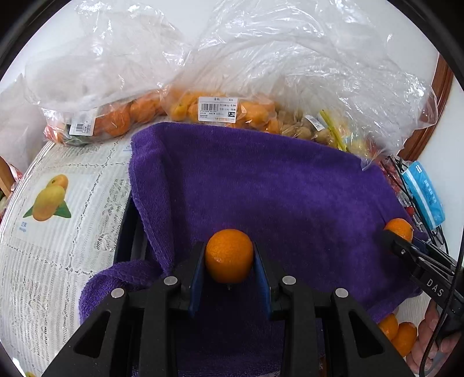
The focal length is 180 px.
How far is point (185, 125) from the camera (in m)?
0.169
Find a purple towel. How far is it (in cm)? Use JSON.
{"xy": [302, 198], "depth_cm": 18.2}
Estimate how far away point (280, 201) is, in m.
0.173
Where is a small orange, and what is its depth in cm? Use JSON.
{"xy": [229, 249], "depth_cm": 10.0}
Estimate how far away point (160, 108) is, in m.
0.225
